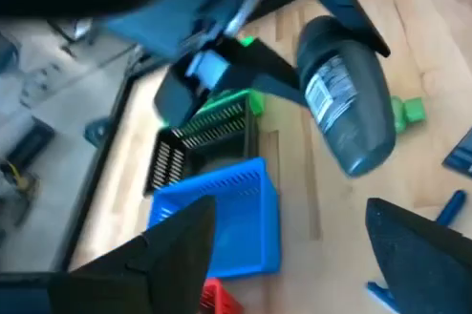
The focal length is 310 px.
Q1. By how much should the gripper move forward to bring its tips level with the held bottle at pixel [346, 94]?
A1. Something like 2.4 inches.

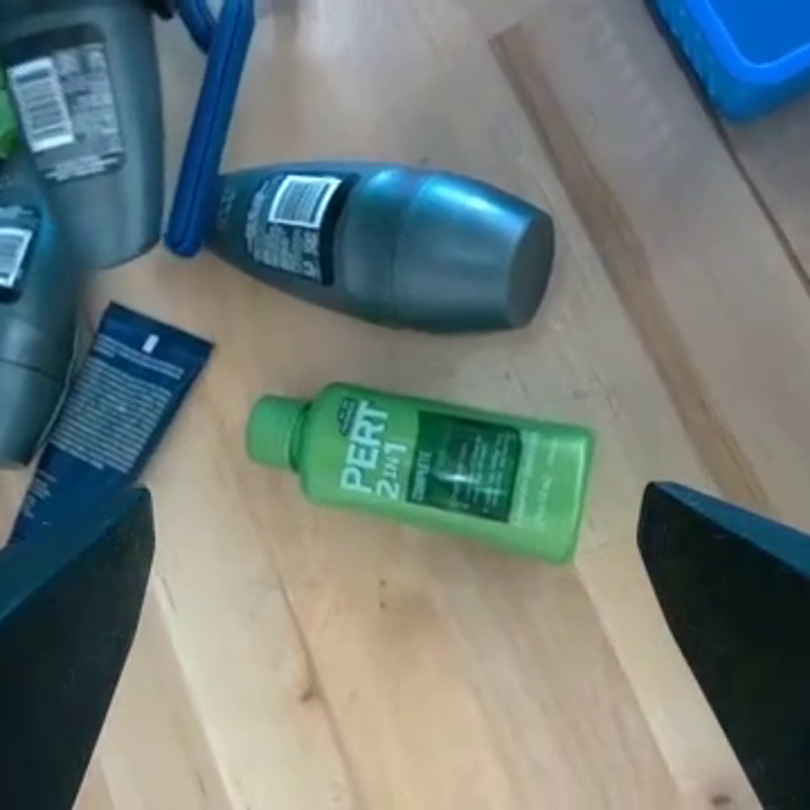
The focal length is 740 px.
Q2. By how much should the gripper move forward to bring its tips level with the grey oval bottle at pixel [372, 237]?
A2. Something like 4.0 inches.

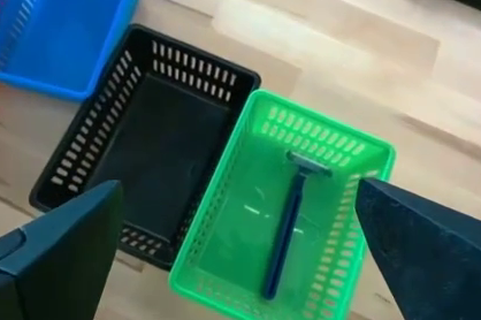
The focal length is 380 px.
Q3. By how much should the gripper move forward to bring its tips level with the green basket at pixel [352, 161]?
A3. Something like 7.1 inches.

